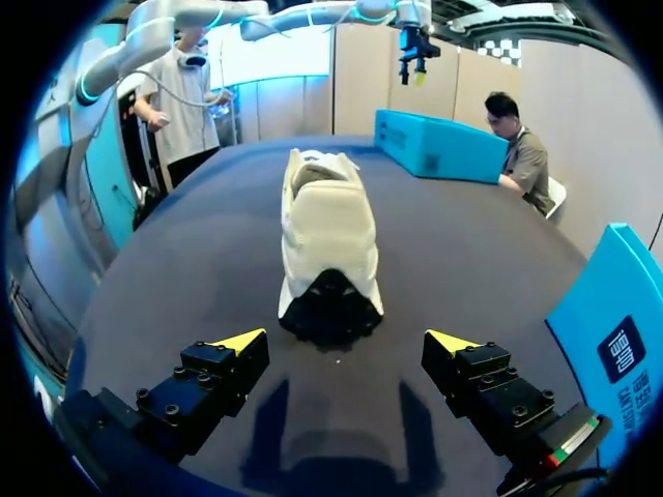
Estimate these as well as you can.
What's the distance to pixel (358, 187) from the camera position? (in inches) 4.6 inches
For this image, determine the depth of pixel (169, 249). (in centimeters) 25.7 centimeters
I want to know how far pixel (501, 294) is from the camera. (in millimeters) 208 millimeters
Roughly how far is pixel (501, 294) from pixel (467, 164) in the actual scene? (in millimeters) 402 millimeters
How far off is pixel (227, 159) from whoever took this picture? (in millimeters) 625 millimeters
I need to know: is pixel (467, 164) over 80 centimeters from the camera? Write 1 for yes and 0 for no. 0
